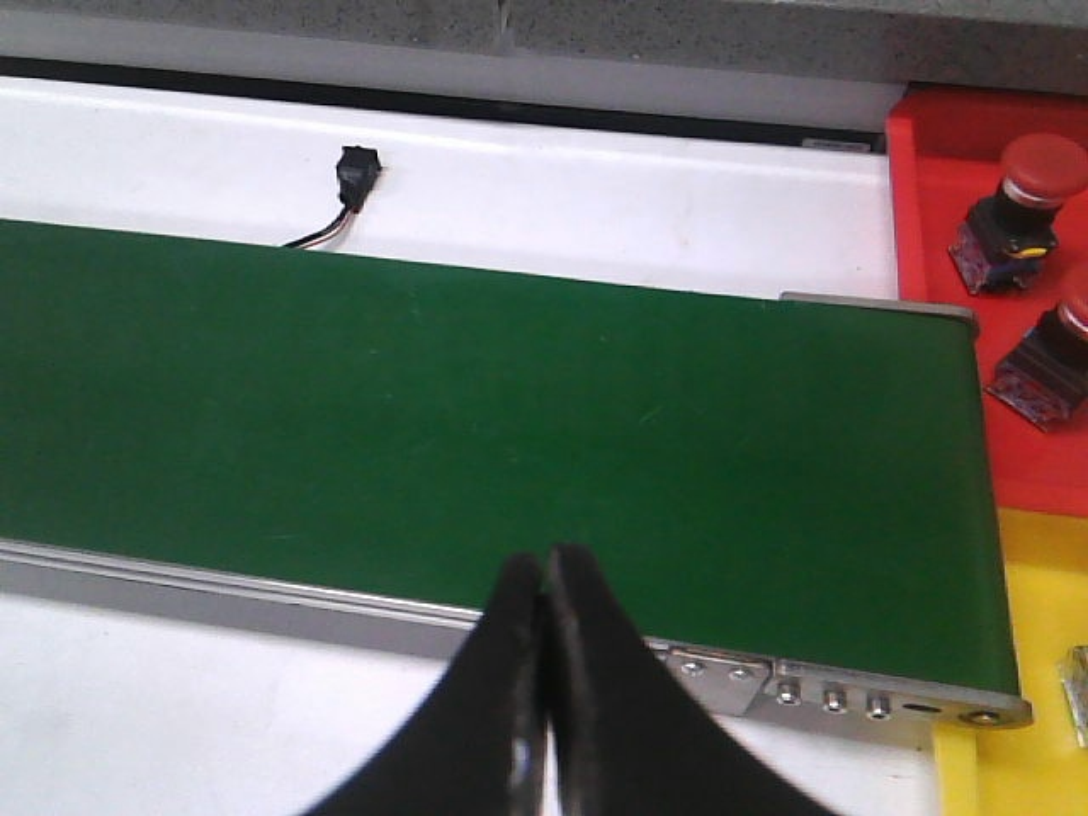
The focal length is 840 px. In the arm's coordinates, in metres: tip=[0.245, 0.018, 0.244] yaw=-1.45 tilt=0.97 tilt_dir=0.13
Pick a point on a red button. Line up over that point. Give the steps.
Red button: pixel (1044, 165)
Where the gripper would land: (575, 813)
Offset right in the picture ≈ 0.213 m
Offset up in the picture ≈ 0.248 m
Picture right, in the arm's axes = (cos(yaw), sin(yaw)) = (cos(-1.45), sin(-1.45)) = (0.121, -0.993)
Picture up, in the arm's axes = (-sin(yaw), cos(yaw)) = (0.993, 0.121)
Move = offset right × picture right + offset up × picture up = 0.213 × (0.121, -0.993) + 0.248 × (0.993, 0.121) = (0.272, -0.182) m
New position = tip + move = (0.245, 0.018) + (0.272, -0.182) = (0.517, -0.164) m
Length of the move = √(0.272² + (-0.182)²) = 0.327 m
Lined up to begin with (within 0.02 m)? 0.327 ≥ 0.02, so no
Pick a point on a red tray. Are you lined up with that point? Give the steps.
Red tray: pixel (949, 135)
Where the gripper would land: (575, 813)
Offset right in the picture ≈ 0.217 m
Offset up in the picture ≈ 0.337 m
Picture right, in the arm's axes = (cos(yaw), sin(yaw)) = (cos(-1.45), sin(-1.45)) = (0.121, -0.993)
Picture up, in the arm's axes = (-sin(yaw), cos(yaw)) = (0.993, 0.121)
Move = offset right × picture right + offset up × picture up = 0.217 × (0.121, -0.993) + 0.337 × (0.993, 0.121) = (0.361, -0.175) m
New position = tip + move = (0.245, 0.018) + (0.361, -0.175) = (0.606, -0.157) m
Length of the move = √(0.361² + (-0.175)²) = 0.401 m
Lined up (within 0.02 m)? 0.401 ≥ 0.02, so no
